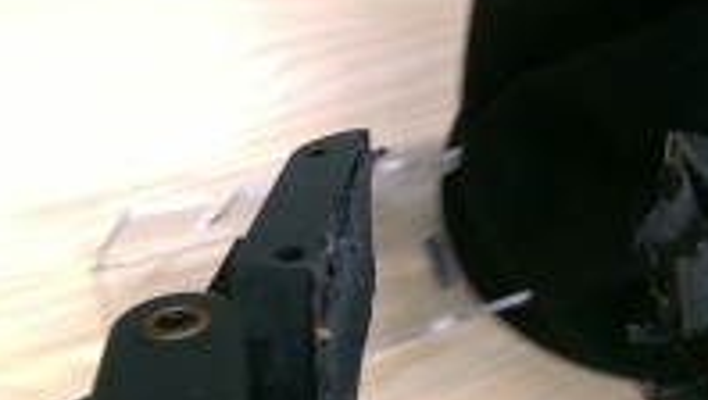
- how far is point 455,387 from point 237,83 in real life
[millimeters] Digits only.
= 172
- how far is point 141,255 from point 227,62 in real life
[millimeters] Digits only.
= 98
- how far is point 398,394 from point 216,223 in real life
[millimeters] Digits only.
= 109
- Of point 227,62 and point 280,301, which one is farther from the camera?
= point 227,62
